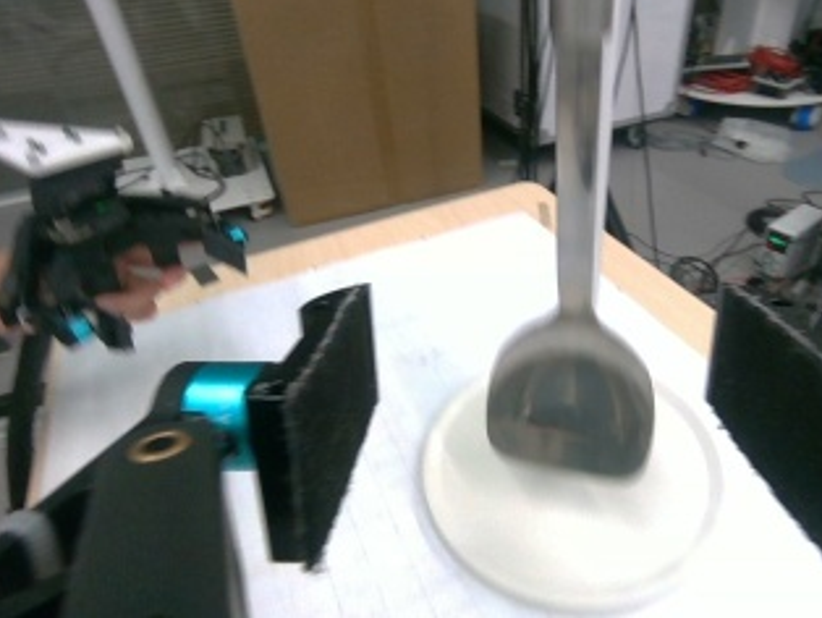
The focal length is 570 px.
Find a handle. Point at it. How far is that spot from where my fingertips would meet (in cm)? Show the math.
Where the fingertips would meet: at (529, 336), depth: about 11.2 cm
Handle: at (579, 257), depth: about 29.3 cm
Forward = object depth - fingertip depth = 29.3 - 11.2 = 18.1 cm
Right of the fingertips: about 4.0 cm
Down from the fingertips: about -3.0 cm
Distance = sqrt(forward^2 + right^2 + down^2) = sqrt(18.1^2 + 4.0^2 + (-3.0)^2) = 18.8 cm
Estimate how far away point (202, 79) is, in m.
2.21
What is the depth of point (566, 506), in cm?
36.3
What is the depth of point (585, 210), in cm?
27.6
